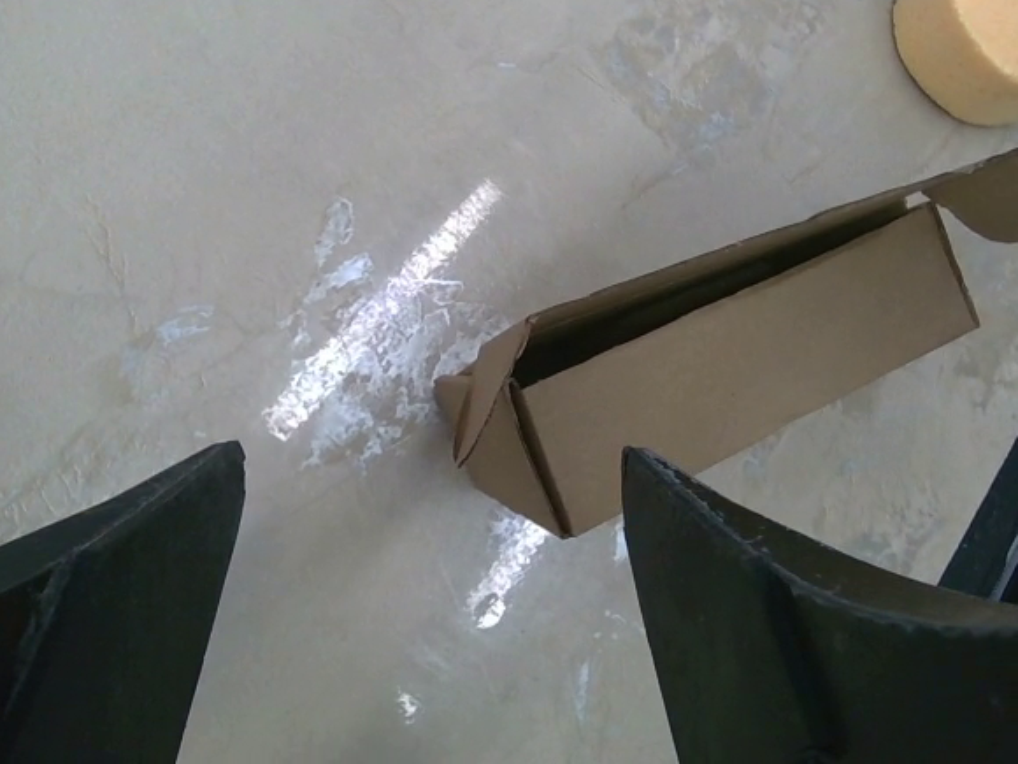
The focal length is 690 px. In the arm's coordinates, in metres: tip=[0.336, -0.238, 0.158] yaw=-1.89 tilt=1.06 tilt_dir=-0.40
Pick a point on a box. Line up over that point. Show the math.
Box: pixel (688, 360)
Where the gripper would land: (390, 476)
Gap right in the image: about 0.087 m
Gap up in the image: about 0.034 m
Image right, in the arm's axes = (cos(yaw), sin(yaw)) = (cos(-1.89), sin(-1.89)) = (-0.314, -0.949)
Image up, in the arm's axes = (-sin(yaw), cos(yaw)) = (0.949, -0.314)
Move = gap right * image right + gap up * image up = 0.087 * (-0.314, -0.949) + 0.034 * (0.949, -0.314) = (0.005, -0.093) m
Goal = tip + move = (0.336, -0.238) + (0.005, -0.093) = (0.341, -0.331) m
Distance to move = sqrt(0.005^2 + (-0.093)^2) = 0.093 m
Lined up already (within 0.02 m)? 0.093 >= 0.02, so no
